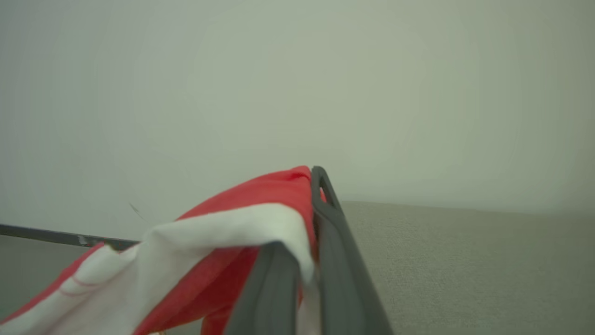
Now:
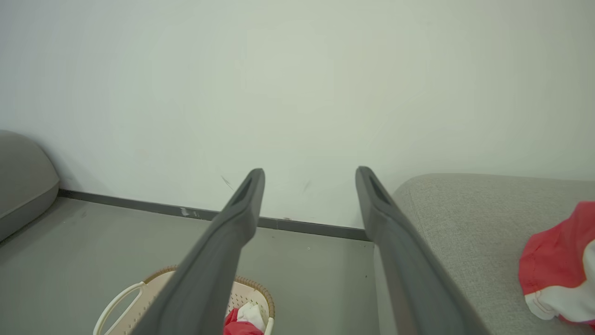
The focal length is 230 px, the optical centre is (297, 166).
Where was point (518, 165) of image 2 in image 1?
[399, 194]
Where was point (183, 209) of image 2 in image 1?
[81, 237]
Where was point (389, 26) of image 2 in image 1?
[290, 72]
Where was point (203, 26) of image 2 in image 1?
[111, 46]
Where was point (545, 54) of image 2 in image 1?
[411, 107]
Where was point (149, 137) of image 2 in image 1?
[42, 155]
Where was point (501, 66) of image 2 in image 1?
[380, 114]
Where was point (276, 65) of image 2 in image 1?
[188, 93]
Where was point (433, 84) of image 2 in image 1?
[329, 124]
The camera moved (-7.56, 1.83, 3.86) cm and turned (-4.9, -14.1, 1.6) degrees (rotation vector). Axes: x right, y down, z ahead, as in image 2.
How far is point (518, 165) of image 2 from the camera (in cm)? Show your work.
In image 1: (399, 194)
Lens distortion: too large to triangulate
Depth by eye ≈ 50.3 cm
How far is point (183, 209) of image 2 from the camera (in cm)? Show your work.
In image 1: (81, 237)
Lens distortion: too large to triangulate
Depth by eye ≈ 84.4 cm
